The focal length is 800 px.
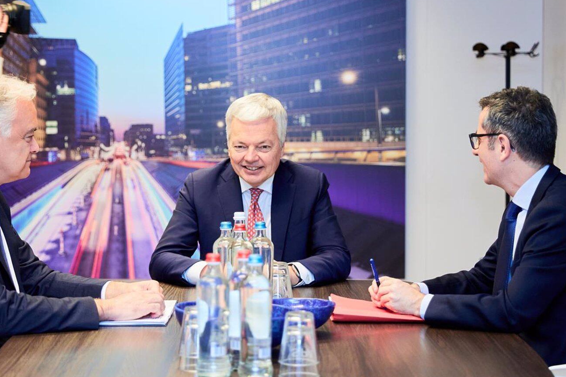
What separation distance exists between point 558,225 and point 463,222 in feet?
9.95

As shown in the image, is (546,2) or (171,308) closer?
(171,308)

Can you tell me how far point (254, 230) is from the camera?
2880 millimetres

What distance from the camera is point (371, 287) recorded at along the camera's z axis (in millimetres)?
2282

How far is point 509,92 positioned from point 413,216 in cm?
276

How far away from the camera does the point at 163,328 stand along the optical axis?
6.66 feet

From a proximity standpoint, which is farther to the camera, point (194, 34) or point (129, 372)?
point (194, 34)

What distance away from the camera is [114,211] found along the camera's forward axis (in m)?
5.15

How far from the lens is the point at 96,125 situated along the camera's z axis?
5.14 metres

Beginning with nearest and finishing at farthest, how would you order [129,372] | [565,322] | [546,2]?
[129,372]
[565,322]
[546,2]

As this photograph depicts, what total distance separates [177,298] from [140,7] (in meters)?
3.09

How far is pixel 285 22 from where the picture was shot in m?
5.10

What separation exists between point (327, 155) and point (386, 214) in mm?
530

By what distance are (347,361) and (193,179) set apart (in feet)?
4.81

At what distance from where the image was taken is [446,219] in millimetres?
5127

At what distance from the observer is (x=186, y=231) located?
9.69ft

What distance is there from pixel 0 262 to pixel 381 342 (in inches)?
41.8

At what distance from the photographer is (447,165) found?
16.7ft

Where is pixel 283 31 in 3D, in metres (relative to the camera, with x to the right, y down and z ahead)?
(0.01, -1.01, 5.09)

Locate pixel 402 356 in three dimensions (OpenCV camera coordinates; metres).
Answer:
(0.26, 0.37, 1.78)

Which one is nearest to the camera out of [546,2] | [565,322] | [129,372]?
[129,372]

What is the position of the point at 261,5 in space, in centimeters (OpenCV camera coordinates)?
(-14, -118, 509)

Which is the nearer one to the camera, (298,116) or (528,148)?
(528,148)
